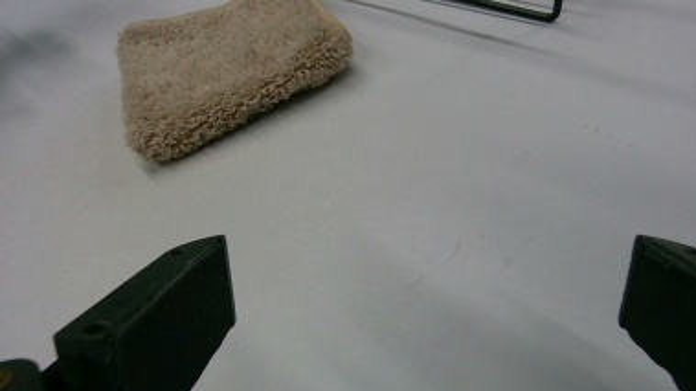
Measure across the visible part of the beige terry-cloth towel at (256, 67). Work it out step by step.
True size ≈ 13.3 cm
Edges: (123, 98), (352, 46)
Apparent size = √((352 - 123)² + (98 - 46)²) = 235 px
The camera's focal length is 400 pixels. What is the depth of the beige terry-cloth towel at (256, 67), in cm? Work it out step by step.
Depth = focal length × true size / apparent size = 400 × 13.3 / 235 = 22.6 cm
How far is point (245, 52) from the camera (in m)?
0.23
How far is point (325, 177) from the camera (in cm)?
18.3
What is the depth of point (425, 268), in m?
0.15
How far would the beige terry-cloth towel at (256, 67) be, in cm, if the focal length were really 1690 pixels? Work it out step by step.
Depth = focal length × true size / apparent size = 1690 × 13.3 / 235 = 95.6 cm
